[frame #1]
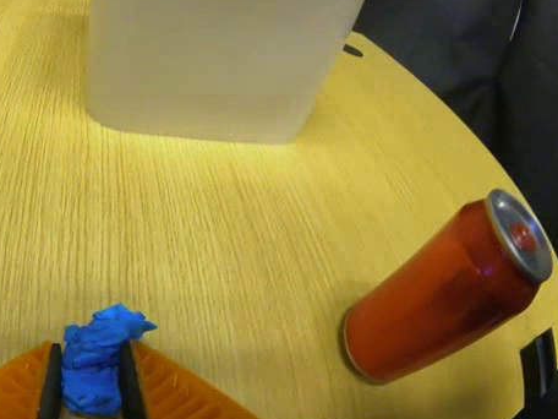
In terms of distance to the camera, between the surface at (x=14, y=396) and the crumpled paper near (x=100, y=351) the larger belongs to the crumpled paper near (x=100, y=351).
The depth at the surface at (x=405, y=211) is 317 mm.
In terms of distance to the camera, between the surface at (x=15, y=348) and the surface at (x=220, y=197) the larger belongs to the surface at (x=220, y=197).
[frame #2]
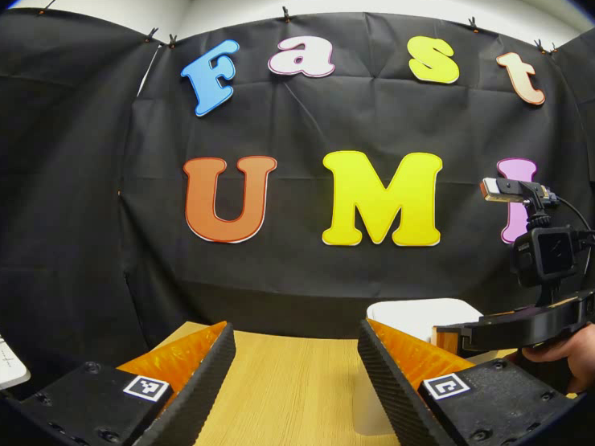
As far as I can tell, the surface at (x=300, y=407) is 386 mm from the camera.
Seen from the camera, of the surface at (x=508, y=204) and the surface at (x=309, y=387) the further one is the surface at (x=508, y=204).
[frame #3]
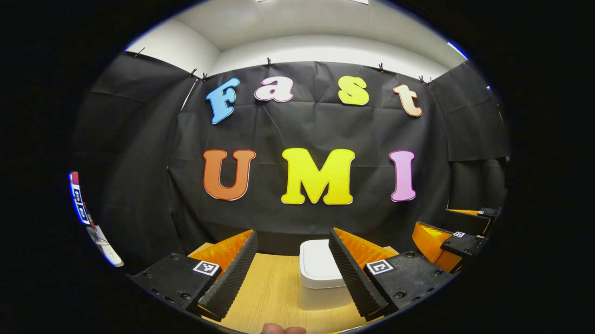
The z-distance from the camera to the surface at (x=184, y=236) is 601 mm.
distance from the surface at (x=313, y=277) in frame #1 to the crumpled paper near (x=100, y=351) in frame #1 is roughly 134 mm
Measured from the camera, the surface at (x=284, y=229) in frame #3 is 637 mm away.
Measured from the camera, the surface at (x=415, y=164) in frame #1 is 385 mm away.
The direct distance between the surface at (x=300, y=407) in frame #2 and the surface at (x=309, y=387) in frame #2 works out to 67 mm.
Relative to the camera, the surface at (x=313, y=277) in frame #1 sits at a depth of 231 mm.
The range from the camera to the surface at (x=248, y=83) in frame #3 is 732 mm.
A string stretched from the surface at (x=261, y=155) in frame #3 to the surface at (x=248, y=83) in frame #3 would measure 540 mm.
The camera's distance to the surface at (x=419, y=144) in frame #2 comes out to 637 mm.
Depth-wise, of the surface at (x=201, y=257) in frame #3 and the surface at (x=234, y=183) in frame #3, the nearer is the surface at (x=201, y=257) in frame #3.
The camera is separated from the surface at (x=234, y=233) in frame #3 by 627 mm.
